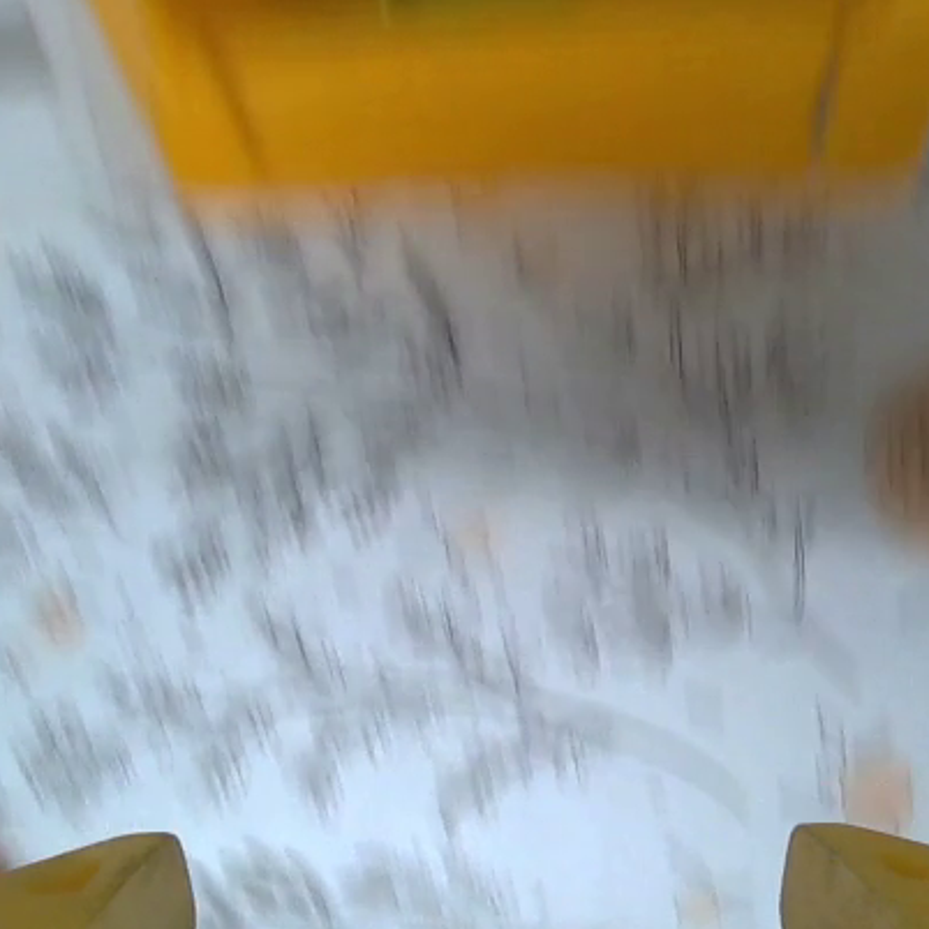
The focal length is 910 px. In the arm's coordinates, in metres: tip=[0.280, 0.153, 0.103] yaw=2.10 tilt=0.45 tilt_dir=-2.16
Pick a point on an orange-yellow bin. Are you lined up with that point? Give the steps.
Orange-yellow bin: at (528, 77)
Spot straight below the gripper: (573, 684)
Offset right in the image ≈ -0.002 m
Offset up in the image ≈ 0.102 m
Image right, in the arm's axes = (cos(yaw), sin(yaw)) = (cos(2.10), sin(2.10)) = (-0.505, 0.863)
Image up, in the arm's axes = (-sin(yaw), cos(yaw)) = (-0.863, -0.505)
Move = offset right × image right + offset up × image up = -0.002 × (-0.505, 0.863) + 0.102 × (-0.863, -0.505) = (-0.087, -0.053) m
Goal = tip + move = (0.280, 0.153) + (-0.087, -0.053) = (0.193, 0.100) m
Distance to move = √((-0.087)² + (-0.053)²) = 0.102 m
Lined up (within 0.02 m)? 0.102 ≥ 0.02, so no
